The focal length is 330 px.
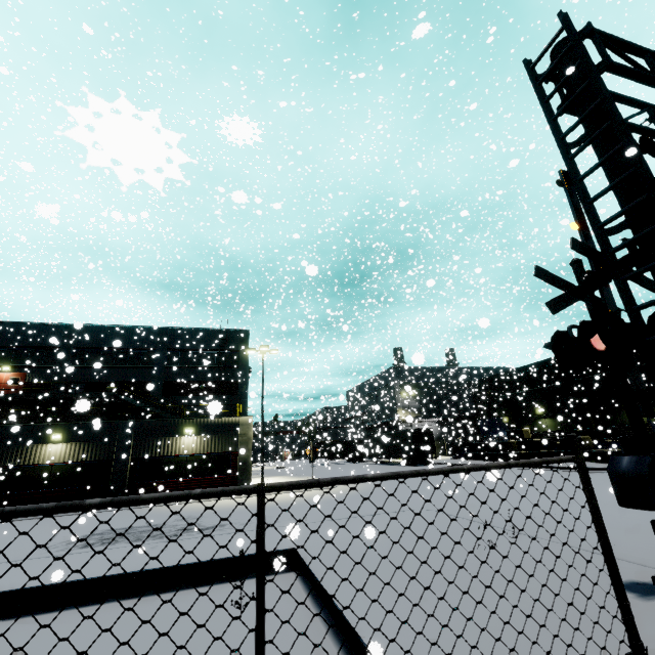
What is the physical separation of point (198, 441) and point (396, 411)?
37821 millimetres

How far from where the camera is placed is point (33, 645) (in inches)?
203

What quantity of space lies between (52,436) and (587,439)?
126 ft

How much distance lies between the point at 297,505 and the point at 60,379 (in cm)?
2657

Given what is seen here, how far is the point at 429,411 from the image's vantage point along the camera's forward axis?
5609 centimetres

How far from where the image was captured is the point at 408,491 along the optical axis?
57.8 ft

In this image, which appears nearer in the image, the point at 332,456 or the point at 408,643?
the point at 408,643

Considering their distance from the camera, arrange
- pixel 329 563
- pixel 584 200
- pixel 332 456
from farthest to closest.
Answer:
pixel 332 456
pixel 329 563
pixel 584 200

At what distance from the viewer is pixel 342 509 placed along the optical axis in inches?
545

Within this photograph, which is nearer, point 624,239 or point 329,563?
point 624,239

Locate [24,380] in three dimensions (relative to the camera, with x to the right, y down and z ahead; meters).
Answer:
(-26.62, 4.62, 28.73)

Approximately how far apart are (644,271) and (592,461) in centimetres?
2688

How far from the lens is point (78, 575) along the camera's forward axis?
6.80m

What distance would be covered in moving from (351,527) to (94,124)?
422 inches

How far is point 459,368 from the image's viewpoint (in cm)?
6084

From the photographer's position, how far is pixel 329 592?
5176 millimetres

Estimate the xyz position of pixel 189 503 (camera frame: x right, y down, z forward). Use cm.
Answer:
(-799, 1018, 1900)

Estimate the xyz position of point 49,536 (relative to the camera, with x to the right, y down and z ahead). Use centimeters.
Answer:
(-1046, 788, 1233)

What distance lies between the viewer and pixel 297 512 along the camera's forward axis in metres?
13.9

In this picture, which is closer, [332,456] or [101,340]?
[101,340]

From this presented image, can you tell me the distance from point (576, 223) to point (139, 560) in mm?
12123

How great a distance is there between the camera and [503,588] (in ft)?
16.0

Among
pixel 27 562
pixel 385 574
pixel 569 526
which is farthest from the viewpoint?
pixel 569 526
